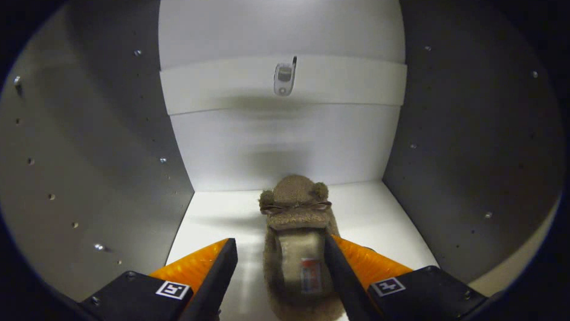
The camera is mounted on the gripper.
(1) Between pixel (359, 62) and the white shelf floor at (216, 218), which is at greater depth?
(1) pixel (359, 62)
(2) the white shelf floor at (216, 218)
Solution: 2
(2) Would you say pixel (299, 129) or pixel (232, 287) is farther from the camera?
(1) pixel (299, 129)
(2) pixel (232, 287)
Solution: 1
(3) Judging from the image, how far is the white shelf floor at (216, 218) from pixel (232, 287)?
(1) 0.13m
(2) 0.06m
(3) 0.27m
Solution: 1
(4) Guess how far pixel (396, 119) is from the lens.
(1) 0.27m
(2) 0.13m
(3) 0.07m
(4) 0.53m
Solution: 1
